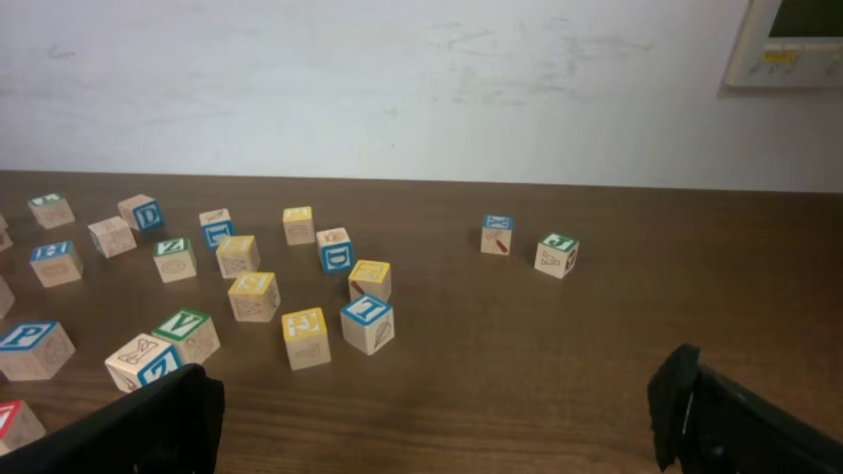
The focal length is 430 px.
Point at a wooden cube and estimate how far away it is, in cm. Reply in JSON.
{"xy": [36, 346], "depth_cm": 30.4}
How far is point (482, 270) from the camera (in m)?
0.440
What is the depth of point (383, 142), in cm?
62.0
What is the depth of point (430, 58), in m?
0.559
